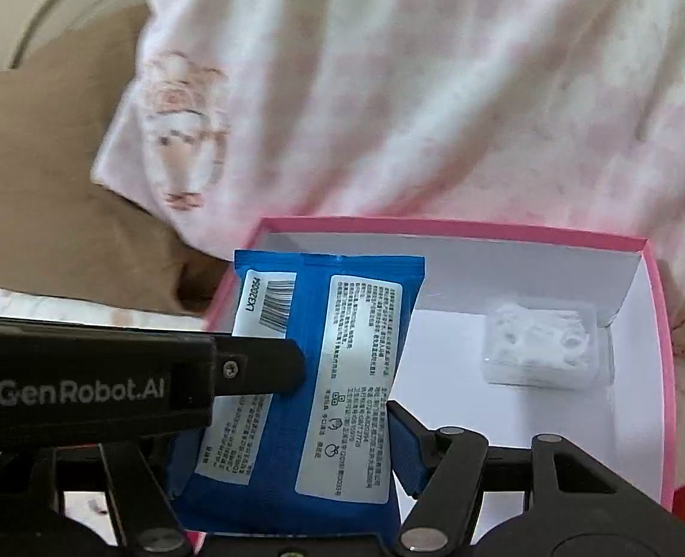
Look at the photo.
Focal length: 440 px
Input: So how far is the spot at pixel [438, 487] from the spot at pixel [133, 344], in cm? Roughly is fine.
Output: My estimate is 6 centimetres.
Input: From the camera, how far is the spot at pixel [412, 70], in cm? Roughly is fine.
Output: It's roughly 28 centimetres from the lens.
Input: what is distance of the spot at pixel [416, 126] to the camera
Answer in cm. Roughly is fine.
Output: It's roughly 30 centimetres from the lens.
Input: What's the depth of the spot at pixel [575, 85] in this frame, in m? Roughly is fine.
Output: Somewhere near 0.25 metres.
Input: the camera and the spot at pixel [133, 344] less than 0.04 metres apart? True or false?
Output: false
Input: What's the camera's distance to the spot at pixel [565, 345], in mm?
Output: It's roughly 305 millimetres from the lens.
